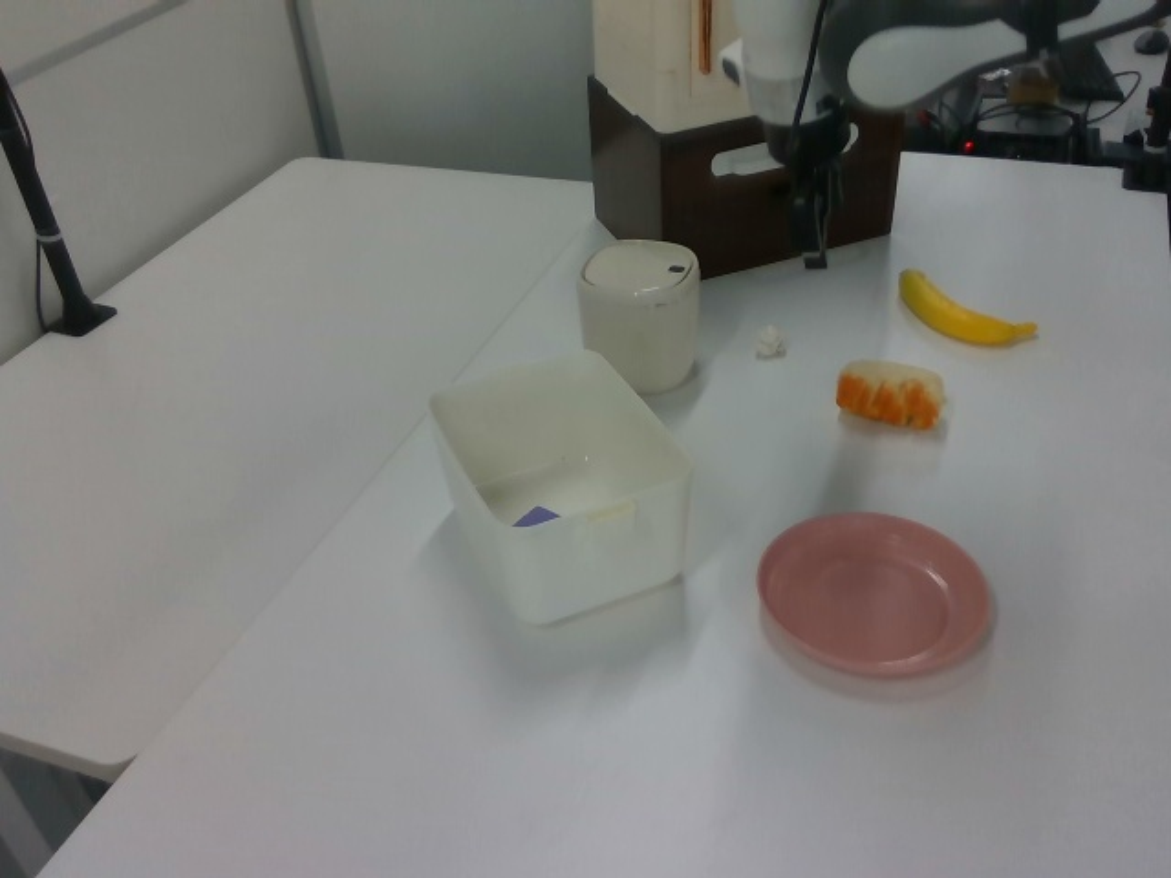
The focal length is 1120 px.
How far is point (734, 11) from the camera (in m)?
0.899
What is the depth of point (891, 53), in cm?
79.0
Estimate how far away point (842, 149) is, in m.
0.999
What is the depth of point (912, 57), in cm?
79.0
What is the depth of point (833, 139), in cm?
98.5
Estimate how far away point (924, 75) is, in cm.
80.1
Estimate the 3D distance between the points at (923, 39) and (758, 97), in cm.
19.4
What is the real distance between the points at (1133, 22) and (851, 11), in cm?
19.2
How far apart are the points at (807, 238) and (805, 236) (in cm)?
0.5
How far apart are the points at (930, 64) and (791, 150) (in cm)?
20.7
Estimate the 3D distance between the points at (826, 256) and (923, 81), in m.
0.278
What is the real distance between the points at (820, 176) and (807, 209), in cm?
4.5
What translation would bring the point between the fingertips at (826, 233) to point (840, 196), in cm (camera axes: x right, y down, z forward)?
1.8, -3.9, 1.3
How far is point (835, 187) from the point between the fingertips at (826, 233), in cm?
4.8
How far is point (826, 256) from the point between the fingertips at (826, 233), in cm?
5.3
